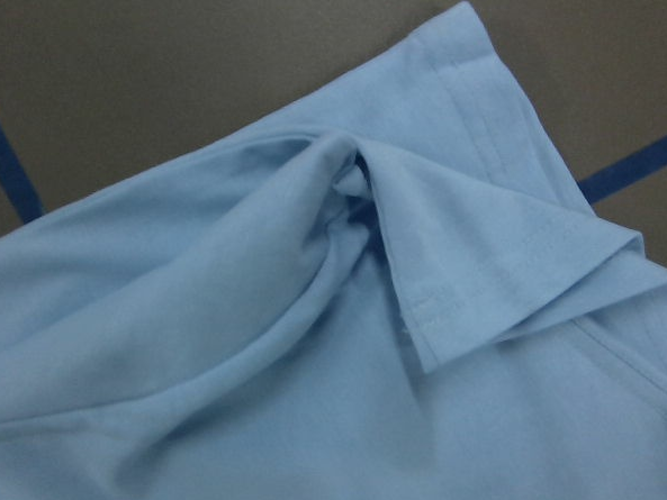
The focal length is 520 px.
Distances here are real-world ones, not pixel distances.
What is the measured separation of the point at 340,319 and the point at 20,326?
110mm

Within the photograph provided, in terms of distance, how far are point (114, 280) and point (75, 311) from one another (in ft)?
0.052

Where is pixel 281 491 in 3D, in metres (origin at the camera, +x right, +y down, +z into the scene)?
(-0.018, 0.082, 0.178)

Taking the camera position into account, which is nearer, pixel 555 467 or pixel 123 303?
pixel 123 303

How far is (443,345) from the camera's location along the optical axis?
0.579 ft

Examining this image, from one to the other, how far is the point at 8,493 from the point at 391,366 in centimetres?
13.3

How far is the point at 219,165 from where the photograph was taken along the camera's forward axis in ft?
0.574

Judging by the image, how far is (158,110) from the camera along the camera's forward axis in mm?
188

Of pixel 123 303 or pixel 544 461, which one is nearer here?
pixel 123 303

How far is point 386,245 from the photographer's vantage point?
17.5cm

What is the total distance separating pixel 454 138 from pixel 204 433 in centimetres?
13.3

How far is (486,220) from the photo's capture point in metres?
0.178

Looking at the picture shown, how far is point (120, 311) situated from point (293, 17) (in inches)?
4.67

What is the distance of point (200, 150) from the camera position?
178mm

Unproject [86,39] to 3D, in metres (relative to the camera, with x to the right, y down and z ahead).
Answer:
(-0.090, -0.077, 0.187)

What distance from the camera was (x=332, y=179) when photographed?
169mm

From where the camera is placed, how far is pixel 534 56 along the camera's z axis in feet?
0.615

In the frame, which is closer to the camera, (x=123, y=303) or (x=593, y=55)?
(x=123, y=303)

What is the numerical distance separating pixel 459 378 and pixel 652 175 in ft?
0.332

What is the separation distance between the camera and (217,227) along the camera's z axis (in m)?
0.161

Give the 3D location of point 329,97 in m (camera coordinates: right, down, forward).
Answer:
(-0.002, -0.053, 0.178)
